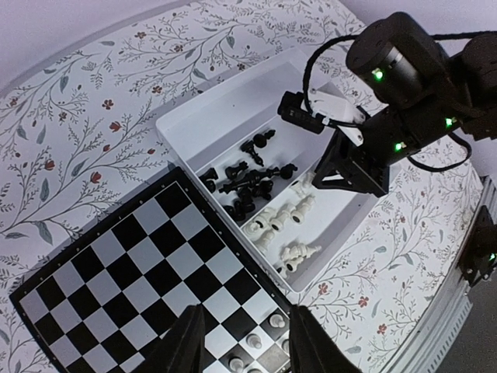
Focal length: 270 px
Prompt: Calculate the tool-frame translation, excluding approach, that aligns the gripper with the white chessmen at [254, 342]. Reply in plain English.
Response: It's 0.8 centimeters right and 19.1 centimeters down.

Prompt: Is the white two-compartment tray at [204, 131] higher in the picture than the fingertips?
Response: Yes.

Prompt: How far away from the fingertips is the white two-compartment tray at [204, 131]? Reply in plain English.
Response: About 28.3 centimeters.

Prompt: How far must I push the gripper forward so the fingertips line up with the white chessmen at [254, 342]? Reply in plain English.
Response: That'd be 9.9 centimeters.

